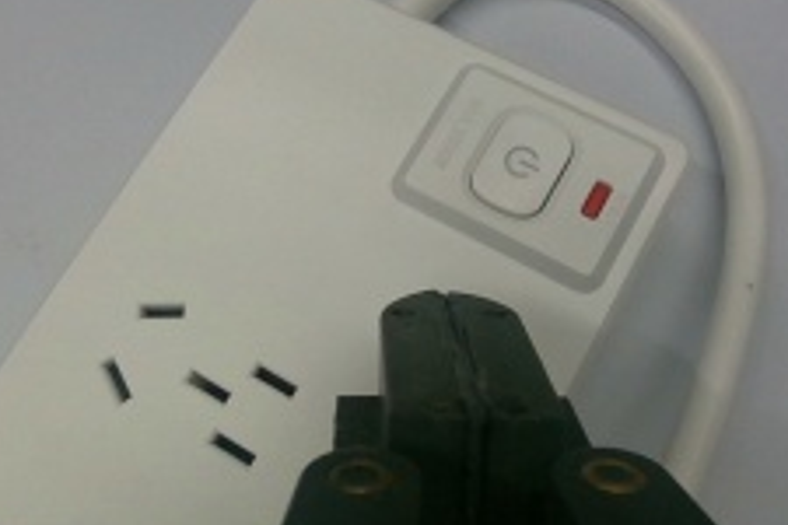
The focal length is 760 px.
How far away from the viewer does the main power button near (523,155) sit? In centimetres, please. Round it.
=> The depth is 13 cm.
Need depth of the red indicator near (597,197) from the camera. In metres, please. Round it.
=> The camera is 0.13 m from the red indicator near (597,197).
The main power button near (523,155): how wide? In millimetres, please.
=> Roughly 14 mm.
